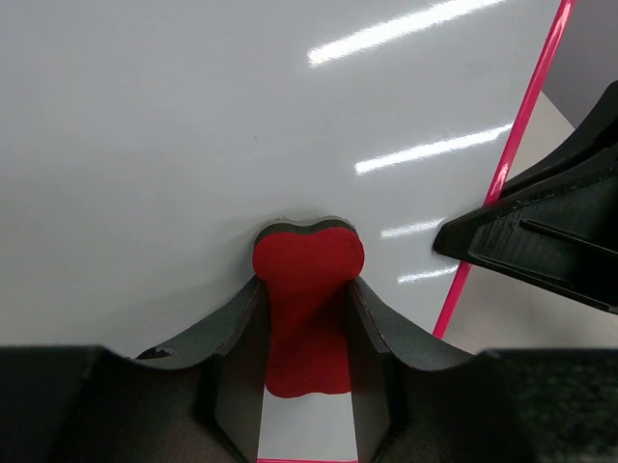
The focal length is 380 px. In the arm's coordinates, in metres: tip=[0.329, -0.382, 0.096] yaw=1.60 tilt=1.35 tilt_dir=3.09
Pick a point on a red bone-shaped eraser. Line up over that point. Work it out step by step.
Red bone-shaped eraser: pixel (307, 289)
Spot straight below the gripper: (306, 281)
Error right in the image ≈ -0.003 m
Error up in the image ≈ -0.007 m
Image right, in the arm's axes = (cos(yaw), sin(yaw)) = (cos(1.60), sin(1.60)) = (-0.029, 1.000)
Image up, in the arm's axes = (-sin(yaw), cos(yaw)) = (-1.000, -0.029)
Move = error right * image right + error up * image up = -0.003 * (-0.029, 1.000) + (-0.007) * (-1.000, -0.029) = (0.007, -0.003) m
Goal = tip + move = (0.329, -0.382) + (0.007, -0.003) = (0.336, -0.385) m
Length of the move = sqrt(0.007^2 + (-0.003)^2) = 0.008 m
Already lined up (within 0.02 m)? 0.008 < 0.02, so yes
